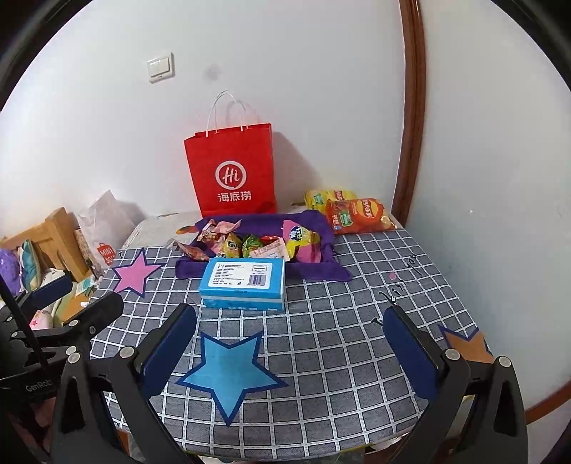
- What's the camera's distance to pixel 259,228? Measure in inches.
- 23.5 in
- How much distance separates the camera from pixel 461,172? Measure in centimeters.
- 43.8 cm
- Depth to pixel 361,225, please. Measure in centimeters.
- 56.3 cm
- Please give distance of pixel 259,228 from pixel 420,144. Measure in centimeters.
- 60.0 cm
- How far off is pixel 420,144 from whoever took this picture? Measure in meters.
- 0.591 m
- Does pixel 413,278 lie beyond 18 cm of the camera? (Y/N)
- Y
